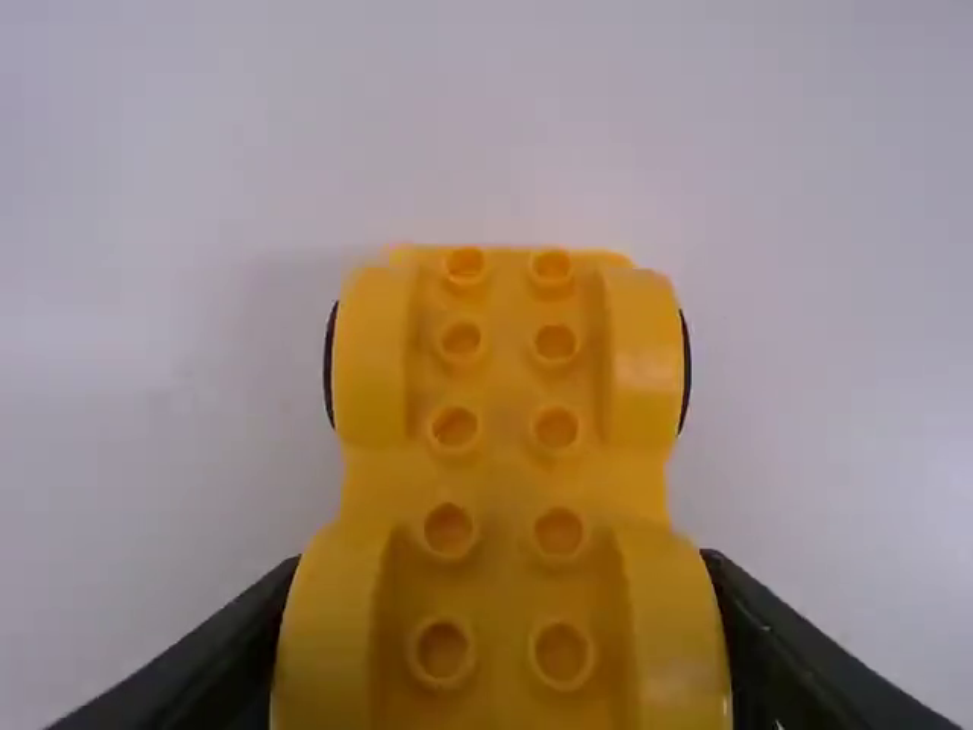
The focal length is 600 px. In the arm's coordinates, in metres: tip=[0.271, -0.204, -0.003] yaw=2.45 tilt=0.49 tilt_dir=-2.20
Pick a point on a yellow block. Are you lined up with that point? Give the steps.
Yellow block: pixel (502, 578)
Spot straight below the gripper: (502, 586)
Error right in the picture ≈ 0.001 m
Error up in the picture ≈ 0.007 m
Picture right, in the arm's axes = (cos(yaw), sin(yaw)) = (cos(2.45), sin(2.45)) = (-0.770, 0.638)
Picture up, in the arm's axes = (-sin(yaw), cos(yaw)) = (-0.638, -0.770)
Move = error right × picture right + error up × picture up = 0.001 × (-0.770, 0.638) + 0.007 × (-0.638, -0.770) = (-0.005, -0.005) m
New position = tip + move = (0.271, -0.204) + (-0.005, -0.005) = (0.266, -0.209) m
Distance to move = √((-0.005)² + (-0.005)²) = 0.007 m
Lined up (within 0.02 m)? 0.007 < 0.02, so yes
